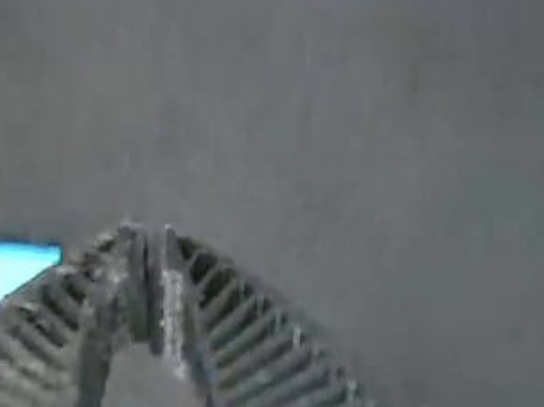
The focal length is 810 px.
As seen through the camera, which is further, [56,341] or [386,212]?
[386,212]

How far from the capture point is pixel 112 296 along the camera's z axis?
0.11m

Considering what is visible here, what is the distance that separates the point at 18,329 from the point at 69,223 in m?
0.15

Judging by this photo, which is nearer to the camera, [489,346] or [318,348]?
[318,348]

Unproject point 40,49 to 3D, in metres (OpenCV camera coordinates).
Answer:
(-0.067, -0.045, 0.229)

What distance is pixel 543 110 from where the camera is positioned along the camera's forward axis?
26.3cm

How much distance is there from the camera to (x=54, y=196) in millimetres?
242

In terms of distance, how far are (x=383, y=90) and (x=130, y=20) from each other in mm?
80

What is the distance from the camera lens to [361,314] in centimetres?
27.1

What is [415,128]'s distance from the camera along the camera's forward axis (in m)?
0.26

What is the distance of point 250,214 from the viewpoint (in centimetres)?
25.4

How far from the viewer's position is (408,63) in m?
0.25

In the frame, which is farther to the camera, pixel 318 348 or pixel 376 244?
pixel 376 244

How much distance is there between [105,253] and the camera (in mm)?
122

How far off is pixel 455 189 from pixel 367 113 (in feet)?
0.13

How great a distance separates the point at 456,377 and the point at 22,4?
0.18 m

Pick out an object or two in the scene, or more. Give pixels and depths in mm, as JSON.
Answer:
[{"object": "light blue triangle", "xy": [0, 262], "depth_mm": 236}]

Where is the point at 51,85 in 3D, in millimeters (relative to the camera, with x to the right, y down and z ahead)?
(-65, -35, 233)
